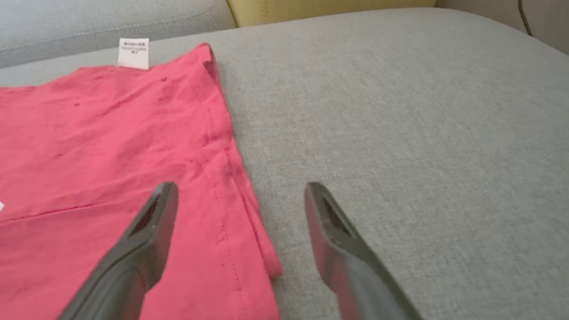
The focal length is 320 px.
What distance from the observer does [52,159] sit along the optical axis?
0.187m

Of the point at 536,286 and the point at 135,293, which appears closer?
the point at 135,293

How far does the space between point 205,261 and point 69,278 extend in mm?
64

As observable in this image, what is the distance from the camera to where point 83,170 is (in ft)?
0.589

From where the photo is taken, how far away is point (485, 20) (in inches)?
15.40

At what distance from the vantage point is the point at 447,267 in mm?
158

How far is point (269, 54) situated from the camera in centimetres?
30.1

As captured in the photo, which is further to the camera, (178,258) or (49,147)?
(49,147)

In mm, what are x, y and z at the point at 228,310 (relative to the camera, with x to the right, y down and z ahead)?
(-23, 62, 130)

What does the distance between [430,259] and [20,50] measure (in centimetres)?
60.2

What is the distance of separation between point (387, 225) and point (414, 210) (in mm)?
18

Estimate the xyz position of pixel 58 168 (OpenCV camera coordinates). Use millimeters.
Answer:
(-139, 5, 181)

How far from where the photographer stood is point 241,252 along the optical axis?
0.147 metres

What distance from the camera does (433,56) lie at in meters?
0.300

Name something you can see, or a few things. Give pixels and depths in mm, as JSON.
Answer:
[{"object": "jersey", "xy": [14, 165], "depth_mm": 184}]

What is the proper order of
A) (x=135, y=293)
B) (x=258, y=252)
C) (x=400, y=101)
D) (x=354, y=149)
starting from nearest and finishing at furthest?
(x=135, y=293) → (x=258, y=252) → (x=354, y=149) → (x=400, y=101)

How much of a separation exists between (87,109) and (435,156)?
9.48 inches

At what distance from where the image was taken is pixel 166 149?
0.640ft
